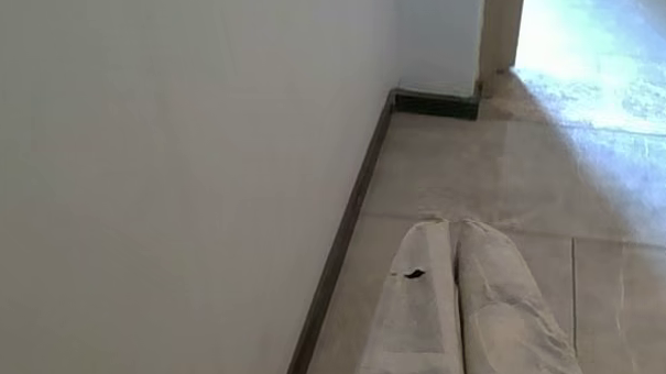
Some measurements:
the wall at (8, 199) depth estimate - 350 millimeters.
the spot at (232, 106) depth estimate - 627 millimeters.
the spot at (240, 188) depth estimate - 665 millimeters.
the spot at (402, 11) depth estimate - 1424 millimeters.
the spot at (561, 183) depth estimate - 1300 millimeters.
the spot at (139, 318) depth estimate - 492 millimeters.
